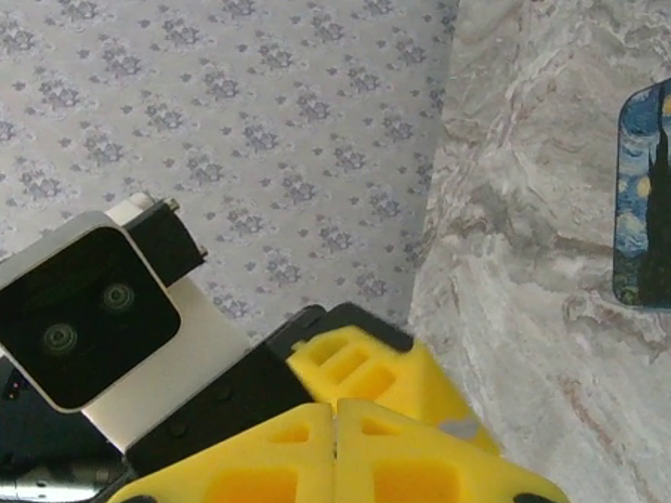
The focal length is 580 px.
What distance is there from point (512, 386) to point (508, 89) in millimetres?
308

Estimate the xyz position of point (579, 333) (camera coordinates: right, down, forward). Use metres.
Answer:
(0.194, 0.064, 0.466)

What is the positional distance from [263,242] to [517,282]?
34.9cm

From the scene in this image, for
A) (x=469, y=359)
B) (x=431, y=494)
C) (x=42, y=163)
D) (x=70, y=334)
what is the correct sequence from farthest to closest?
(x=42, y=163)
(x=469, y=359)
(x=70, y=334)
(x=431, y=494)

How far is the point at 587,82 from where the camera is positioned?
19.43 inches

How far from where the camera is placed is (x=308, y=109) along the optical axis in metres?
0.782

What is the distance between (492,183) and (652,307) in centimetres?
32.7

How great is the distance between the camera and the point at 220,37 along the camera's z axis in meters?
0.743

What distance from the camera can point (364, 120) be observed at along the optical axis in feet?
2.645

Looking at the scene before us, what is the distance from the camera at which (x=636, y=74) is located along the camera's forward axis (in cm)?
44.0

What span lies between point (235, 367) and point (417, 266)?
2.014 ft

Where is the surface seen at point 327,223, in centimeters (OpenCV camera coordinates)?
(-1.1, -3.9, 79.8)

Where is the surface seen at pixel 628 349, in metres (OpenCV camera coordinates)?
(0.208, 0.069, 0.416)

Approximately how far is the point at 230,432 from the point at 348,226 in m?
0.657

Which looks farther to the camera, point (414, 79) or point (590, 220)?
point (414, 79)

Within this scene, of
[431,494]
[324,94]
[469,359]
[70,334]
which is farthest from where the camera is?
[324,94]

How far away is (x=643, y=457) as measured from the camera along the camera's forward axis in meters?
0.394

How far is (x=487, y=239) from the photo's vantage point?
24.18 inches

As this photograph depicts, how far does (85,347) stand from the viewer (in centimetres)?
14.4

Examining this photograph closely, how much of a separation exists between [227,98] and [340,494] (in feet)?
2.412

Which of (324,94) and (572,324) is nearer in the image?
(572,324)

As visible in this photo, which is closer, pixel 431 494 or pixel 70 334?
pixel 431 494

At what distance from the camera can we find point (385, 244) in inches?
32.39
